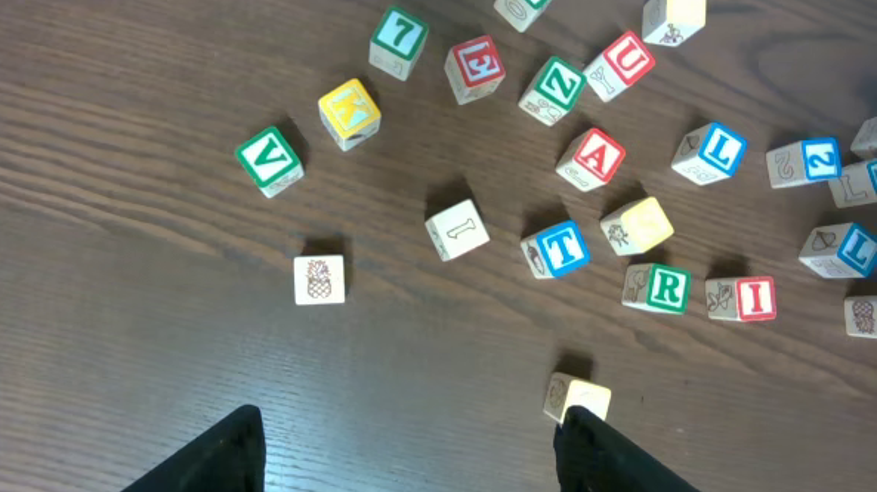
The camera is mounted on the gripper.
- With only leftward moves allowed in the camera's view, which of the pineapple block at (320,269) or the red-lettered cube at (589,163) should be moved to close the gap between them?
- The red-lettered cube.
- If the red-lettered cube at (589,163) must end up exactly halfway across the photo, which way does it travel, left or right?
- Left.
